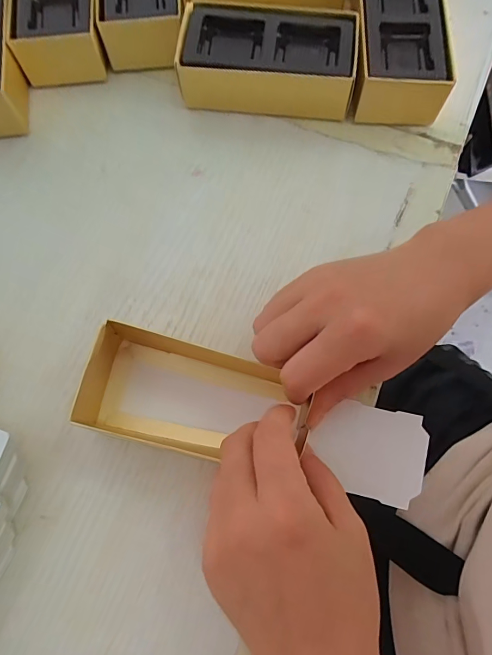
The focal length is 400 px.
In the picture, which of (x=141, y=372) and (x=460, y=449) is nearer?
(x=141, y=372)

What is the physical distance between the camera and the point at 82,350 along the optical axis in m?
0.241

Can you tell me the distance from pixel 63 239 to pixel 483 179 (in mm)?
680

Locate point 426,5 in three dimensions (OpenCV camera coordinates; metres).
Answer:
(0.123, -0.214, 0.312)

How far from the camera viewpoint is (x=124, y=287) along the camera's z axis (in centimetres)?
25.9

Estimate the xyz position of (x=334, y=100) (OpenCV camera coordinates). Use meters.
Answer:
(0.059, -0.147, 0.294)

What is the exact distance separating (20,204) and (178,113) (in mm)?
130

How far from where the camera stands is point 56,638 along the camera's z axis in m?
0.177

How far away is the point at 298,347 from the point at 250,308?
2.80 inches

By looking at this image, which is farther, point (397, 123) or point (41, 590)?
point (397, 123)

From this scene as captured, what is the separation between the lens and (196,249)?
10.67 inches

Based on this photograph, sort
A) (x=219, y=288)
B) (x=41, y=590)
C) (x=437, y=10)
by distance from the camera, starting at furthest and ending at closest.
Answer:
(x=437, y=10) > (x=219, y=288) > (x=41, y=590)

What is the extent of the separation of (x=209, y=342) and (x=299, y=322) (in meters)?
0.073

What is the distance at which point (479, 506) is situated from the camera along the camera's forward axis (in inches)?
10.96

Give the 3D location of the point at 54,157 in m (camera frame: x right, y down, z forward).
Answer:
(-0.136, -0.115, 0.304)

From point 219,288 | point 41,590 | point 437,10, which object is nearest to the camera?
point 41,590

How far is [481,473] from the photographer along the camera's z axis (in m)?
0.304

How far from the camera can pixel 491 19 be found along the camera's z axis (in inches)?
13.82

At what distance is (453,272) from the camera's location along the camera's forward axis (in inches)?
7.93

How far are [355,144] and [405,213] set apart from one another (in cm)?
6.3

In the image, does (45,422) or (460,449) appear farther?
(460,449)

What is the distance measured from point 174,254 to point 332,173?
12.3 cm

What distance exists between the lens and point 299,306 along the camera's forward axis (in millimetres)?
192
